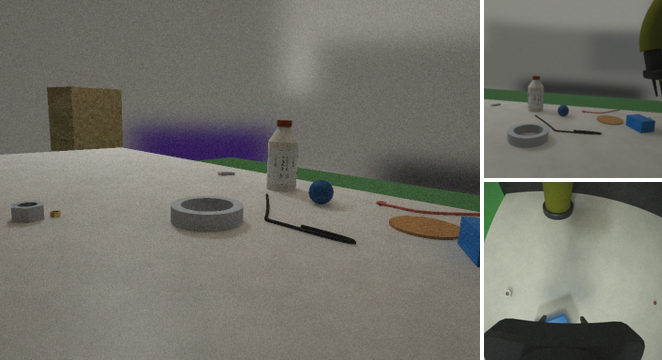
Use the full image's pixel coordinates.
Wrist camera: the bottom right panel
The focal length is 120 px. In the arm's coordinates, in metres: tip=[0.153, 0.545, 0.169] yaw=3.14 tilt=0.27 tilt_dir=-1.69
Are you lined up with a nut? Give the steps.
Nut: at (506, 293)
Where the gripper would land: (561, 309)
Gap right in the image ≈ -0.131 m
Gap up in the image ≈ 0.028 m
Image right, in the arm's axes = (cos(yaw), sin(yaw)) = (cos(3.14), sin(3.14)) = (-1.000, 0.002)
Image up, in the arm's axes = (-sin(yaw), cos(yaw)) = (-0.002, -1.000)
Move = gap right * image right + gap up * image up = -0.131 * (-1.000, 0.002) + 0.028 * (-0.002, -1.000) = (0.131, -0.028) m
Target = tip + move = (0.153, 0.545) + (0.131, -0.028) = (0.284, 0.517) m
Distance to move = sqrt(0.131^2 + (-0.028)^2) = 0.134 m
Lined up (within 0.02 m)? 0.134 >= 0.02, so no
